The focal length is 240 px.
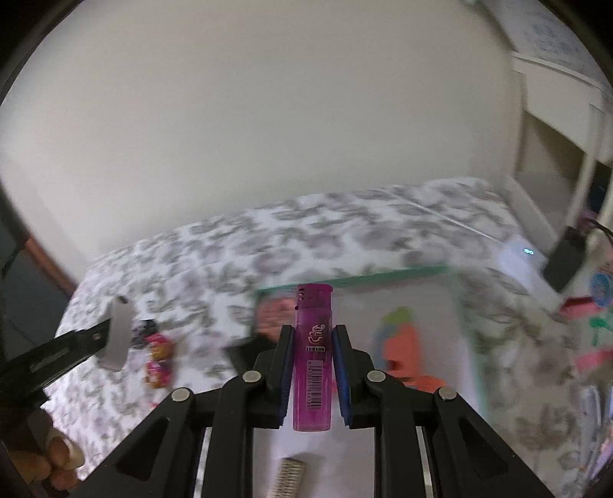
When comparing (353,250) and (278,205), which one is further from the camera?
(278,205)

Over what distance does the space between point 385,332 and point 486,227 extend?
24.3 cm

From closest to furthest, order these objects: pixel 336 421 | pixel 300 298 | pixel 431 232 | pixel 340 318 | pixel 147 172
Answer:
1. pixel 300 298
2. pixel 336 421
3. pixel 340 318
4. pixel 431 232
5. pixel 147 172

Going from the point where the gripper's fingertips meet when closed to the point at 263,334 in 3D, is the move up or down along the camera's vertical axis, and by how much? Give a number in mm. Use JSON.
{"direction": "down", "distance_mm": 28}

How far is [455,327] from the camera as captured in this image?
21.3 centimetres

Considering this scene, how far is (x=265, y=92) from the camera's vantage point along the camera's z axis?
0.307 metres

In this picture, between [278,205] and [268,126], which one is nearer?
[268,126]

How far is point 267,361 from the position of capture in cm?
9.0

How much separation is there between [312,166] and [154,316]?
0.396 m

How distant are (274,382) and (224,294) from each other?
28.2 cm

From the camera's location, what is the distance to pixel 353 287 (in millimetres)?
270

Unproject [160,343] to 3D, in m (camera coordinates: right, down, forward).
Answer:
(-0.210, 0.104, 0.270)

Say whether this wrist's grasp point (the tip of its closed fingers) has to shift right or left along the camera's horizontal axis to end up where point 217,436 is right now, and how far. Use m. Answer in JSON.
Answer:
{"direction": "left", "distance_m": 0.026}

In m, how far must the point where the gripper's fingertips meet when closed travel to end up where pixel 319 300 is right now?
0.022

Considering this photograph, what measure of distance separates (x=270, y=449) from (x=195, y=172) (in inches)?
19.75

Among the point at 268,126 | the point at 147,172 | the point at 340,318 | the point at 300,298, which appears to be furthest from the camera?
the point at 147,172

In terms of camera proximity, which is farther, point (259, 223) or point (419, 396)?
point (259, 223)

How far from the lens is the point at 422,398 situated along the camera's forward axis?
65 mm

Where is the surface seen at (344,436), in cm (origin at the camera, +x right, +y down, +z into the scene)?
(3.1, 15.5, 17.8)

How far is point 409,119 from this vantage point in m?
0.317

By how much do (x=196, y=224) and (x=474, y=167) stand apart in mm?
613

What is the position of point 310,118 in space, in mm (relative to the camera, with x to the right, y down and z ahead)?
(-1, -256, 339)

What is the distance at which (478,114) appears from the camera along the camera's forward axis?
0.903 ft

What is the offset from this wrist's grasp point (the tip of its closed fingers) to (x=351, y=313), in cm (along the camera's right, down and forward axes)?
(4.4, 1.3, 13.0)

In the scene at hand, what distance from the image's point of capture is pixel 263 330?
0.243m

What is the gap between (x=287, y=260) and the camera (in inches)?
13.47

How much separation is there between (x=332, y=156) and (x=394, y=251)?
0.692 feet
